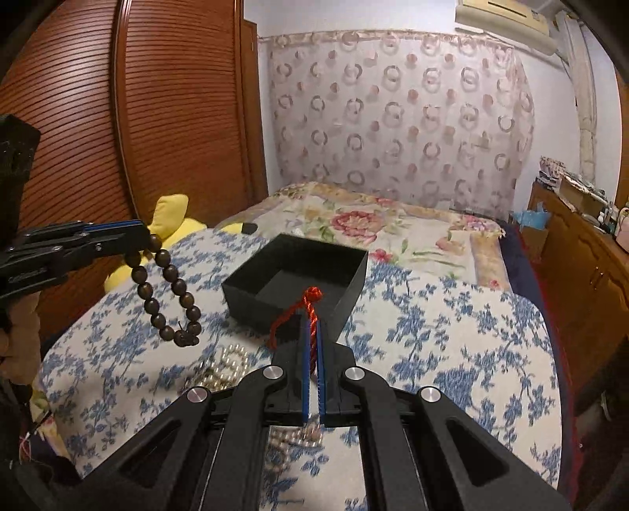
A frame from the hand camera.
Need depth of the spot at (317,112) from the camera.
180.9 cm.

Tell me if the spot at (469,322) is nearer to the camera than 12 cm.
Nope.

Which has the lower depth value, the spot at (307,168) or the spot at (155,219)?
The spot at (155,219).

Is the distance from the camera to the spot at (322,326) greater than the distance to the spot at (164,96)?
Nope.

